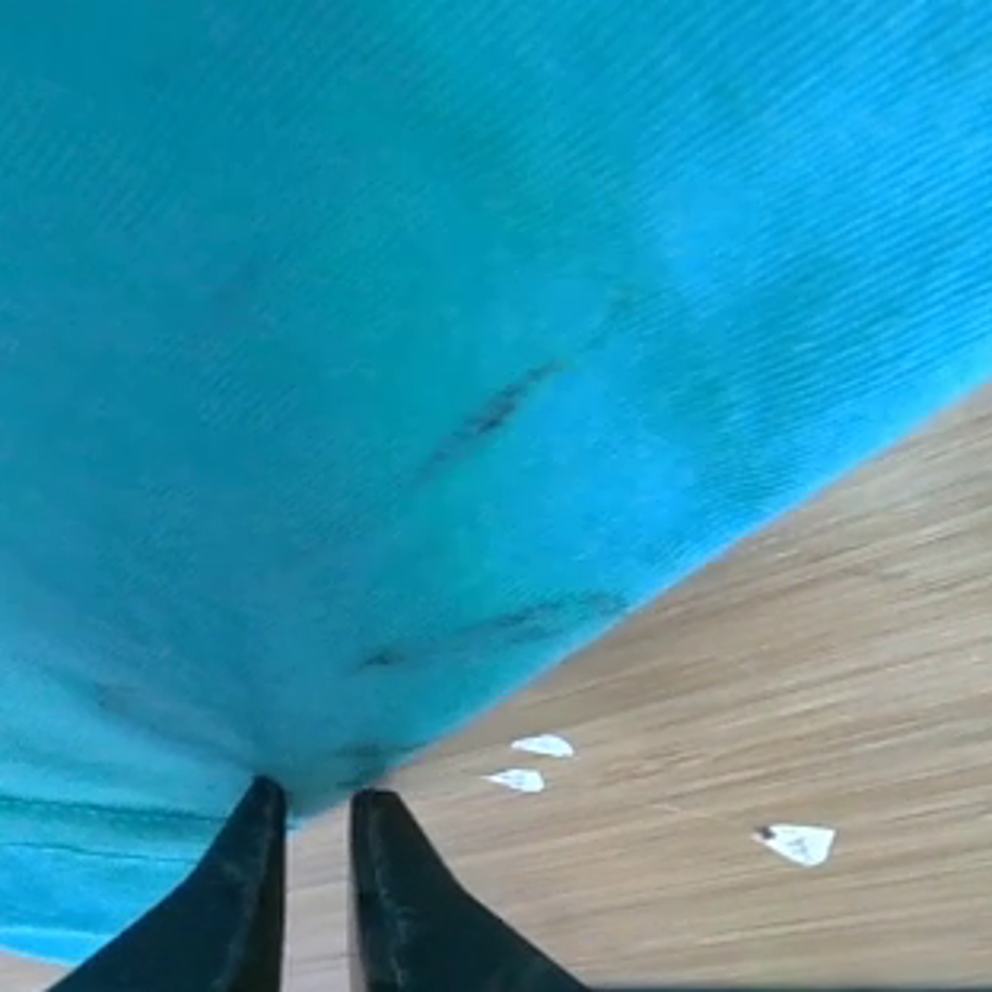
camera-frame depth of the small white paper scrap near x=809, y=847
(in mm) 160
